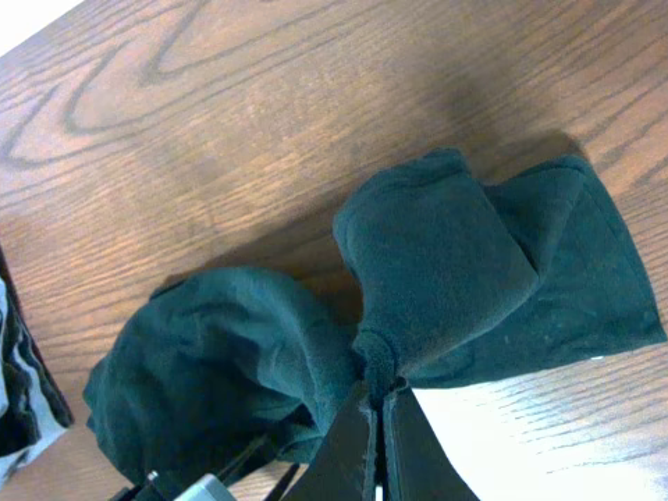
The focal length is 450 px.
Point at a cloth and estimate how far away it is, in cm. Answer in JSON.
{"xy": [560, 284], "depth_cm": 29.9}
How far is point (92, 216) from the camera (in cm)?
42.7
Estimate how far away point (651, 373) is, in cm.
29.1
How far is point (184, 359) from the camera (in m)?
0.36
